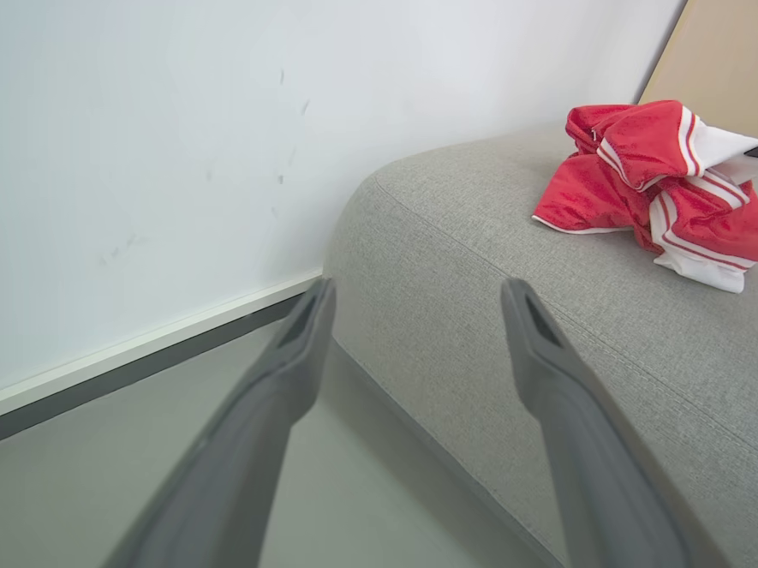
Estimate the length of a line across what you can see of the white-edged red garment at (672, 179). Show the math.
Real size ≈ 12.7 cm
Endpoints: (647, 249), (695, 116)
Size in the image = sqrt((695 - 647)^2 + (249 - 116)^2) = 141 px
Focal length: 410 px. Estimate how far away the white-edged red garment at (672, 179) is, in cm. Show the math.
Depth = focal length * real size / size in the image = 410 * 12.7 / 141 = 36.9 cm
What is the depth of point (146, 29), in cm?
35.3
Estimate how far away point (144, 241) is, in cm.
45.6
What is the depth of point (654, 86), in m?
1.315
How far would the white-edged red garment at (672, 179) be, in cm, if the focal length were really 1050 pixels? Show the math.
Depth = focal length * real size / size in the image = 1050 * 12.7 / 141 = 94.6 cm
